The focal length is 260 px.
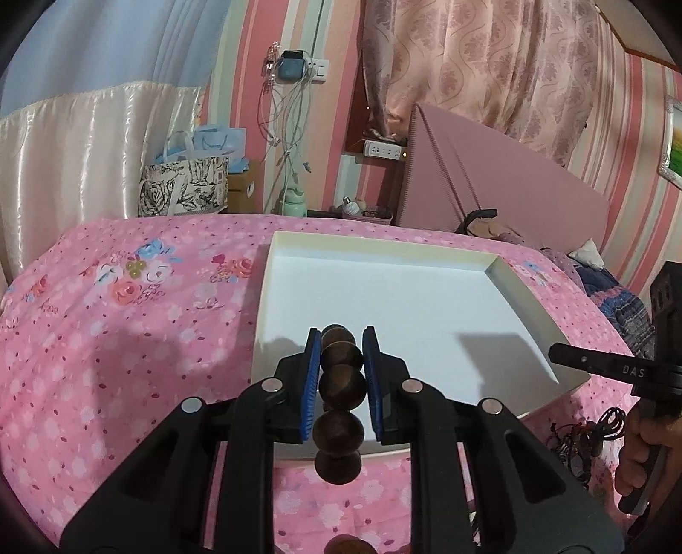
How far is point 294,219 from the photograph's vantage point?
390mm

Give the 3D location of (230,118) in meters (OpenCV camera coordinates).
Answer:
(-0.405, -0.566, 0.794)

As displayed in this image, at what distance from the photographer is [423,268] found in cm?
34.1

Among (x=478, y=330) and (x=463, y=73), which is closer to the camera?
(x=478, y=330)

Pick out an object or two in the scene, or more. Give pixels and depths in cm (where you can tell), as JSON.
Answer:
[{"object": "bed", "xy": [106, 341]}, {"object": "white tray", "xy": [529, 293], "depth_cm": 28.7}]

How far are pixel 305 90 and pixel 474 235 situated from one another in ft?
2.83

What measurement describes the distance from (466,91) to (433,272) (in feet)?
3.19

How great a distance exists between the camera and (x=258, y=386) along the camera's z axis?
0.07 m

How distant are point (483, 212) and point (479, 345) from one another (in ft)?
3.13

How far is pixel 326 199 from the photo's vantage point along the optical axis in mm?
1047

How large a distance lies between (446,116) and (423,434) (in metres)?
1.08

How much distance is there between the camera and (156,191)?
0.49 meters

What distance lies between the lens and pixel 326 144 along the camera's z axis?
91.6 cm

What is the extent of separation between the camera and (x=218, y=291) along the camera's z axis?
24.3 centimetres

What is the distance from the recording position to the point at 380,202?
109.2cm

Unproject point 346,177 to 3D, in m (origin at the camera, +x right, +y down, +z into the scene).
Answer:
(0.026, -0.374, 1.010)

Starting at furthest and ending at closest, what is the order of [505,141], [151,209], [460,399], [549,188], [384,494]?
[549,188], [505,141], [151,209], [460,399], [384,494]

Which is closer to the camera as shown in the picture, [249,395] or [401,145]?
[249,395]
